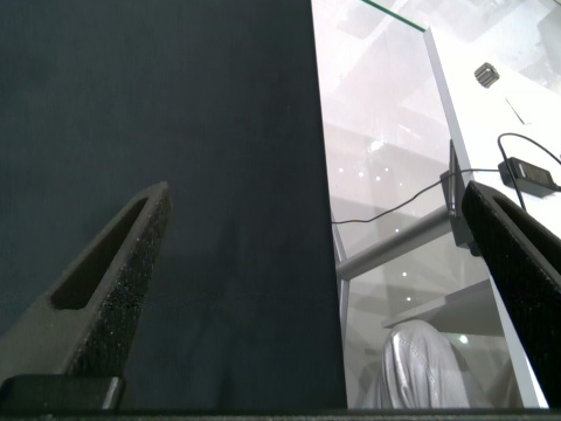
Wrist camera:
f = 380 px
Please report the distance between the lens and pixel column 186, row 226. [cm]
38.7
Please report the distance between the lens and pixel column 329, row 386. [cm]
38.4
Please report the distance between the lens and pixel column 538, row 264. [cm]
8.6
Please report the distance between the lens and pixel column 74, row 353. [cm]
6.8
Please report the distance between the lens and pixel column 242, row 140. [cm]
46.5
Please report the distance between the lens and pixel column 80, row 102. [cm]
39.0
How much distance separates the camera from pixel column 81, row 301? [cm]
8.3
